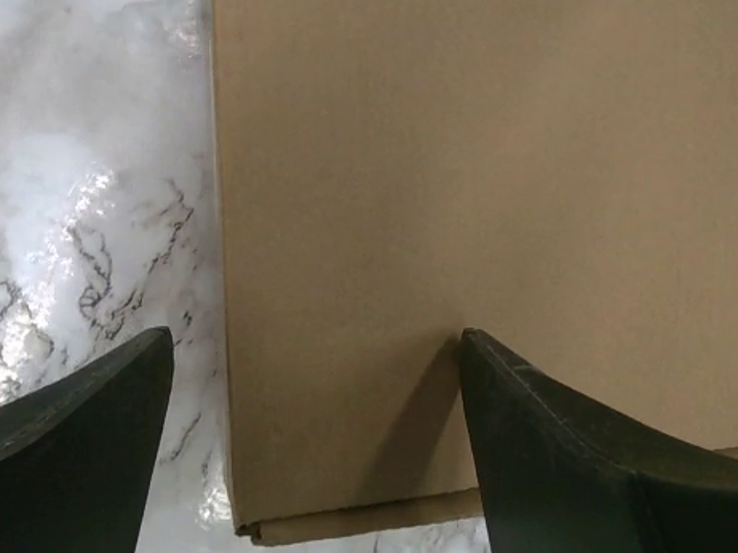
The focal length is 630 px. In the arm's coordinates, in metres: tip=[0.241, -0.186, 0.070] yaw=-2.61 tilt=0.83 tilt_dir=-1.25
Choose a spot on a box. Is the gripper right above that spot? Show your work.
Box: pixel (529, 109)
Spot straight below the gripper: (313, 343)
Gap right in the image ≈ 0.052 m
Gap up in the image ≈ 0.055 m
Image right, in the arm's axes = (cos(yaw), sin(yaw)) = (cos(-2.61), sin(-2.61)) = (-0.862, -0.507)
Image up, in the arm's axes = (-sin(yaw), cos(yaw)) = (0.507, -0.862)
Move = gap right · image right + gap up · image up = 0.052 · (-0.862, -0.507) + 0.055 · (0.507, -0.862) = (-0.017, -0.074) m
New position = tip + move = (0.241, -0.186) + (-0.017, -0.074) = (0.224, -0.260) m
Length of the move = √((-0.017)² + (-0.074)²) = 0.076 m
Lined up (within 0.02 m)? 0.076 ≥ 0.02, so no
